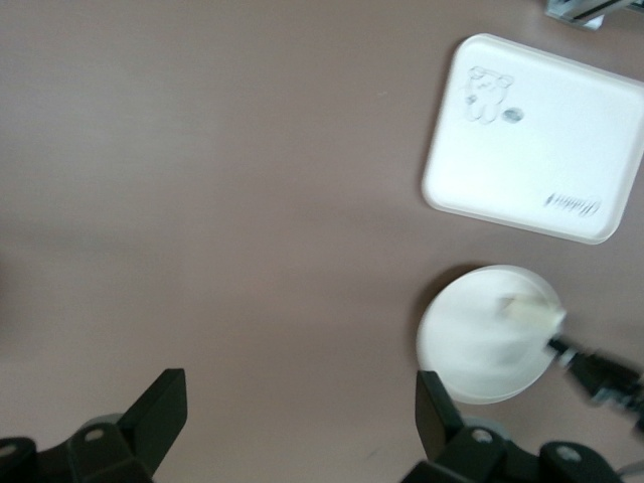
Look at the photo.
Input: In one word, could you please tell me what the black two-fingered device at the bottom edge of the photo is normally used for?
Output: Gripping
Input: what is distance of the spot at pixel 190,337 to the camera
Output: 0.502 metres
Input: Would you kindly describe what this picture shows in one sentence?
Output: The picture shows a white rectangular tray with a bear drawing and a round white dish with a pale item on it, with black gripper fingers at the bottom edge and another dark device reaching in from the right.
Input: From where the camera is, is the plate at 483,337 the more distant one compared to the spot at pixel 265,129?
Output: yes
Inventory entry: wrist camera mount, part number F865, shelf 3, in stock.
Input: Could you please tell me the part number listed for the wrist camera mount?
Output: The part number listed for the wrist camera mount is F865.
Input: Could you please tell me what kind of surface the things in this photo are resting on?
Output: They are resting on a smooth, plain greyish-brown surface.
